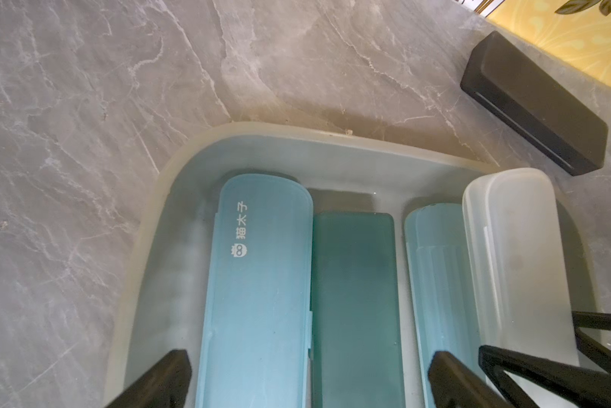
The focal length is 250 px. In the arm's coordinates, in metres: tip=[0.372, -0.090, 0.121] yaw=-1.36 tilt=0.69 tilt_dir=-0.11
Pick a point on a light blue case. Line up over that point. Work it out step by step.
Light blue case: pixel (258, 295)
Where the gripper would land: (271, 320)
Gap right in the image ≈ -0.011 m
Gap up in the image ≈ 0.017 m
Image right, in the arm's axes = (cos(yaw), sin(yaw)) = (cos(-1.36), sin(-1.36)) = (0.209, -0.978)
Image up, in the arm's axes = (-sin(yaw), cos(yaw)) = (0.978, 0.209)
Move = gap right * image right + gap up * image up = -0.011 * (0.209, -0.978) + 0.017 * (0.978, 0.209) = (0.014, 0.014) m
Target = tip + move = (0.372, -0.090) + (0.014, 0.014) = (0.386, -0.076) m
Length of the move = sqrt(0.014^2 + 0.014^2) = 0.01980 m
Lined up before the move (within 0.02 m)? 0.01980 < 0.02, so yes
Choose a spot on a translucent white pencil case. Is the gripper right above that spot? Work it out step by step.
Translucent white pencil case: pixel (510, 244)
Where the gripper would land: (271, 320)
Gap right in the image ≈ 0.158 m
Gap up in the image ≈ 0.050 m
Image right, in the arm's axes = (cos(yaw), sin(yaw)) = (cos(-1.36), sin(-1.36)) = (0.209, -0.978)
Image up, in the arm's axes = (-sin(yaw), cos(yaw)) = (0.978, 0.209)
Move = gap right * image right + gap up * image up = 0.158 * (0.209, -0.978) + 0.050 * (0.978, 0.209) = (0.082, -0.144) m
Target = tip + move = (0.372, -0.090) + (0.082, -0.144) = (0.454, -0.234) m
Length of the move = sqrt(0.082^2 + (-0.144)^2) = 0.166 m
Lined up (within 0.02 m)? 0.166 >= 0.02, so no
